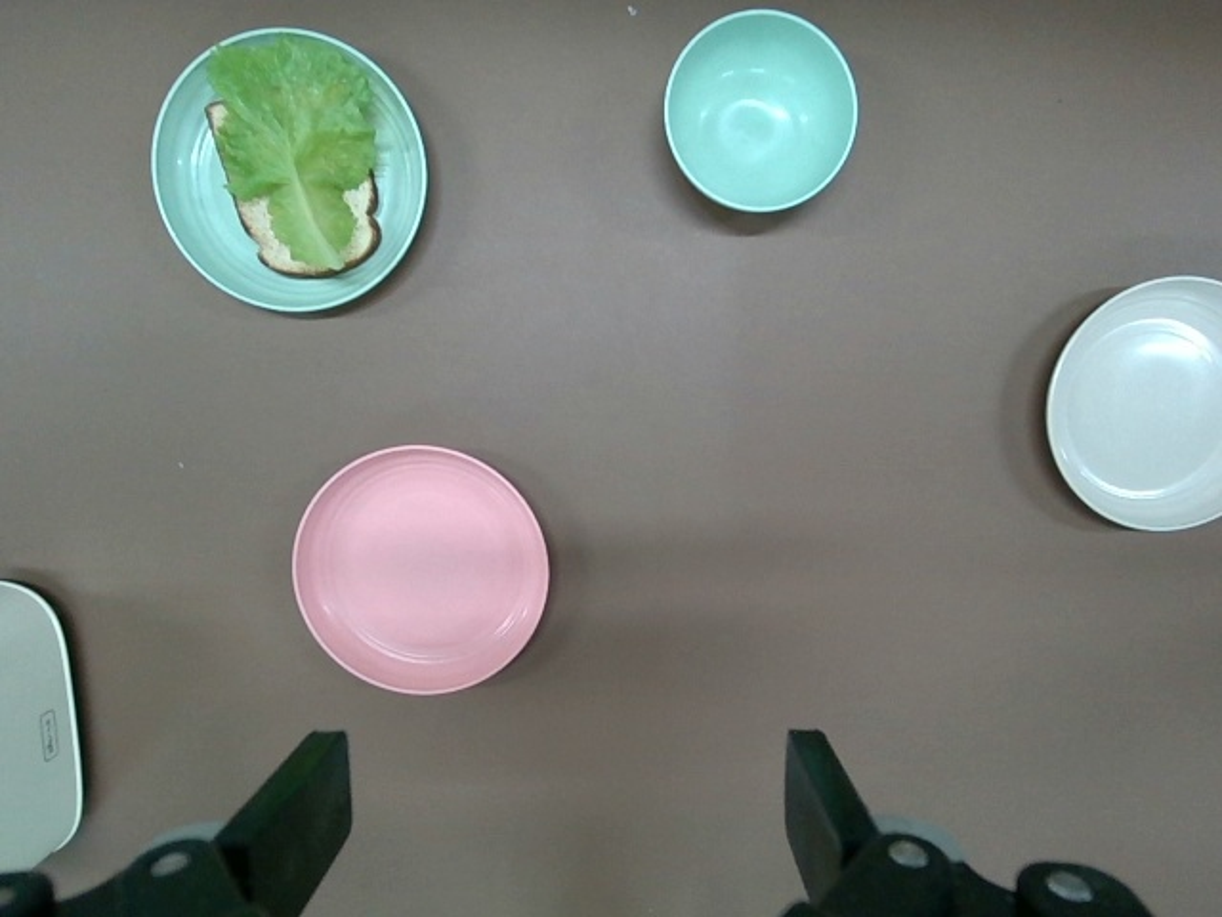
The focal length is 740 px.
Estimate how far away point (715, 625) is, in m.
0.61
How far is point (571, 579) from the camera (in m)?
0.60
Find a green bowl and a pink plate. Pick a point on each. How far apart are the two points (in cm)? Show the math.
Green bowl: at (760, 94), depth ≈ 53.8 cm
Pink plate: at (417, 553), depth ≈ 59.4 cm
Difference across the image ≈ 43.3 cm
Depth difference = 59.4 - 53.8 = 5.6 cm
Total distance = √(difference across the image² + depth difference²) = √(43.3² + 5.6²) = 43.7 cm
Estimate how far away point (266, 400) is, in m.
0.58
